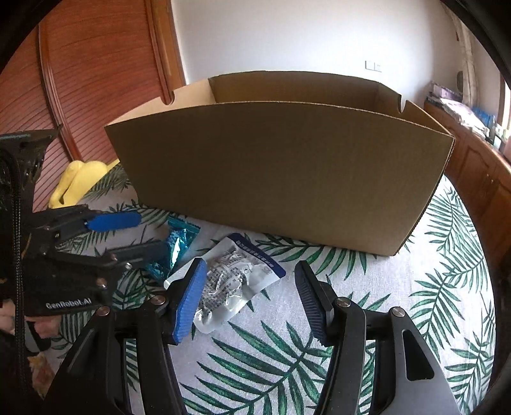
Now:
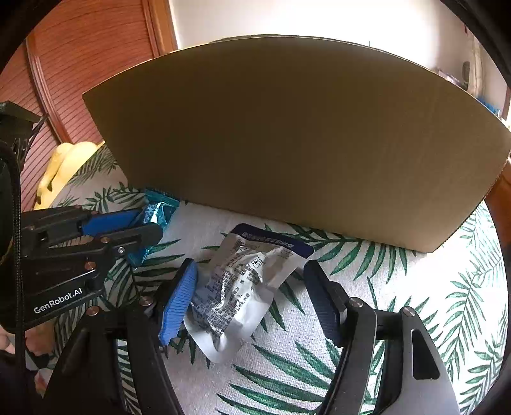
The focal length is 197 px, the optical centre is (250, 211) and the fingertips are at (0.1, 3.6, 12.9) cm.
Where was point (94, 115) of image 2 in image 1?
[115, 144]
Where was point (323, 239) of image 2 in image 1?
[290, 244]
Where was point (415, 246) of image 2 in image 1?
[373, 250]
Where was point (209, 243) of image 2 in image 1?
[203, 246]
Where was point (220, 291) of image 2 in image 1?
[216, 282]
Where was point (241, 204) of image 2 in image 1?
[228, 218]
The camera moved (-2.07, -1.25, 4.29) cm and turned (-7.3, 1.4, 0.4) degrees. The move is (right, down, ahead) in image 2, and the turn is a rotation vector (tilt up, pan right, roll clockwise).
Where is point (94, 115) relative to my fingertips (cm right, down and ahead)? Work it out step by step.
In image 1: (115, 144)
Lens distortion: too large to triangulate
Depth ≈ 10.9 cm
Right of the camera ≈ -12.9 cm
Down from the camera ≈ -8.0 cm
From the fingertips = (right, down, depth) - fingertips = (-12.9, -8.0, 10.9) - (0.1, 3.6, 12.9) = (-13.0, -11.6, -2.0) cm
Between the fingers? no
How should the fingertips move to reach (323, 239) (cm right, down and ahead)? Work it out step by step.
In image 1: (290, 244)
Lens distortion: too large to triangulate
Depth ≈ 13.4 cm
Right of the camera ≈ 5.3 cm
Down from the camera ≈ 2.0 cm
From the fingertips = (right, down, depth) - fingertips = (5.3, 2.0, 13.4) - (0.1, 3.6, 12.9) = (5.2, -1.6, 0.5) cm
Between the fingers? no
